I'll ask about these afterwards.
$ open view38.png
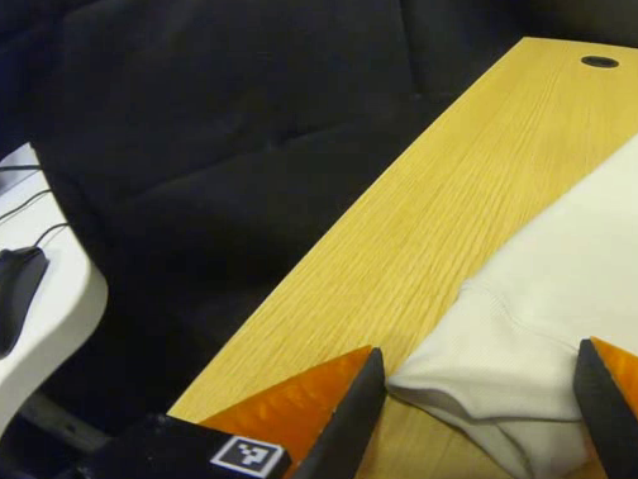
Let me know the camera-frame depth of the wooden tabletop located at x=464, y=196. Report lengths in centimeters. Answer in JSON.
{"result_cm": 22.3}

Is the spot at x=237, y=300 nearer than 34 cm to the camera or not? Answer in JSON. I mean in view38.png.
{"result": false}

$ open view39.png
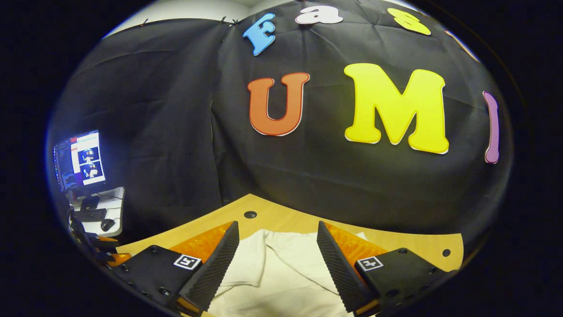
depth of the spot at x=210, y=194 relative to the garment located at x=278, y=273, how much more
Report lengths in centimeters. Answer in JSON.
{"result_cm": 55.4}

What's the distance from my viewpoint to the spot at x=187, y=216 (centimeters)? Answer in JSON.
{"result_cm": 77.2}

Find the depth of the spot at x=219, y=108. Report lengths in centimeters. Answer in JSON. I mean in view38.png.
{"result_cm": 59.8}

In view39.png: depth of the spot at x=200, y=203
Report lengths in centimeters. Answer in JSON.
{"result_cm": 82.1}

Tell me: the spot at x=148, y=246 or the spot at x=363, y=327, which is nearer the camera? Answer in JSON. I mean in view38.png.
{"result": "spot at x=363, y=327"}

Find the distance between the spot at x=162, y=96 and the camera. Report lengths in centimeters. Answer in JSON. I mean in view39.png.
{"result_cm": 58.5}

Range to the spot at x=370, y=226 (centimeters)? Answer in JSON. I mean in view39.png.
{"result_cm": 47.7}

